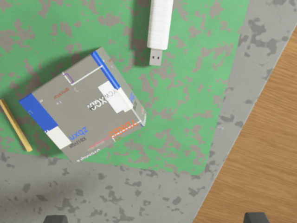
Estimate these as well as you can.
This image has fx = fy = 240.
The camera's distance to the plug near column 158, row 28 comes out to 159 millimeters.
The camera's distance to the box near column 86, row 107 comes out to 169 millimeters.
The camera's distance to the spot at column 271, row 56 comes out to 176 millimeters.
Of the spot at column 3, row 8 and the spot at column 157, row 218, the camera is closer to the spot at column 3, row 8.
